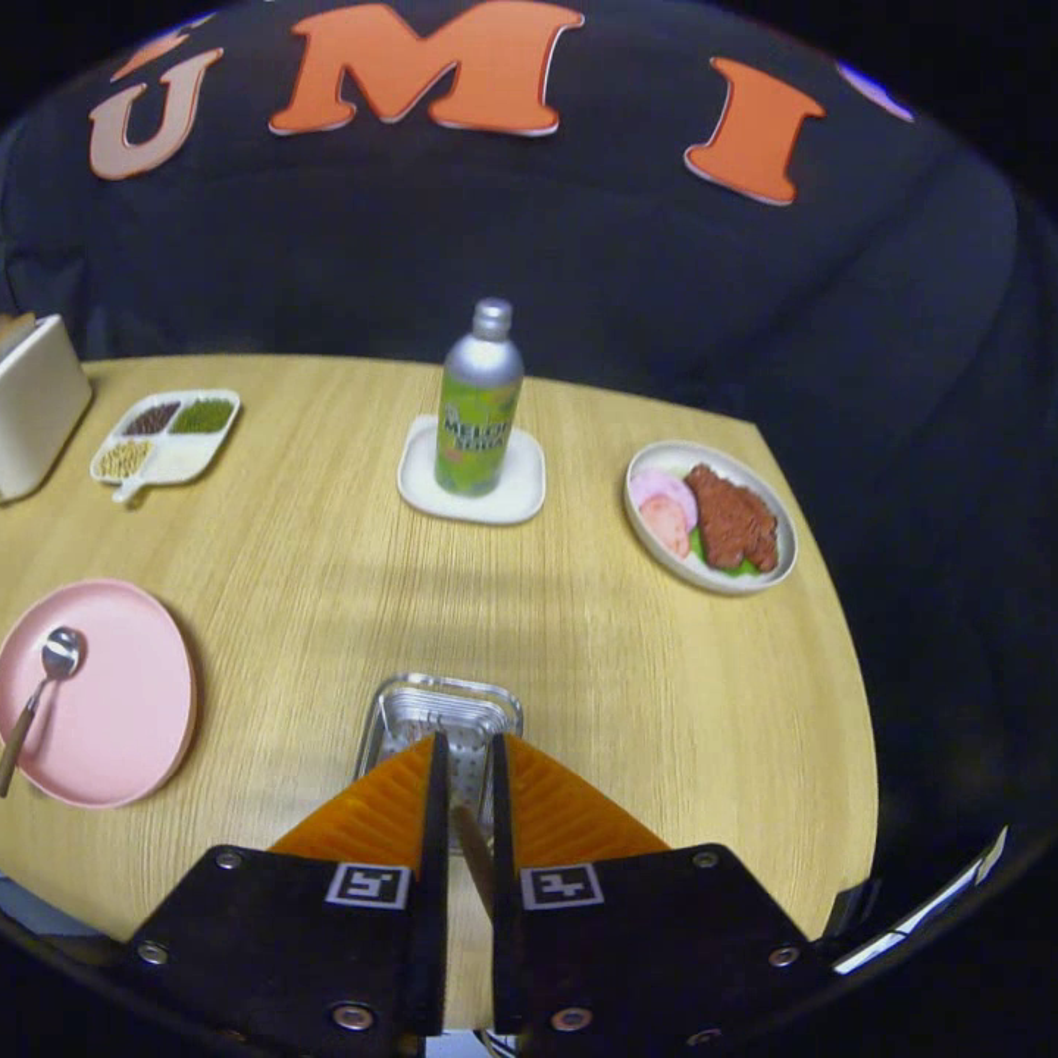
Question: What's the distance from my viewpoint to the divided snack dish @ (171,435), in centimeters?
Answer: Depth: 43.8cm.

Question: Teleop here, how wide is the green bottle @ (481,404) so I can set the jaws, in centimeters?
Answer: I'd estimate 5.9cm.

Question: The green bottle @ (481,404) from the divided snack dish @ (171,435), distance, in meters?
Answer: Straight line: 0.350m.

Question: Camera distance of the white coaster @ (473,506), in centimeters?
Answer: Somewhere near 42.9cm.

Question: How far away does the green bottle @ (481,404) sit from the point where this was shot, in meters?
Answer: The camera is 0.342m from the green bottle @ (481,404).

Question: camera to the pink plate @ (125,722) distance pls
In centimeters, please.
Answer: It's roughly 26.4cm from the lens.

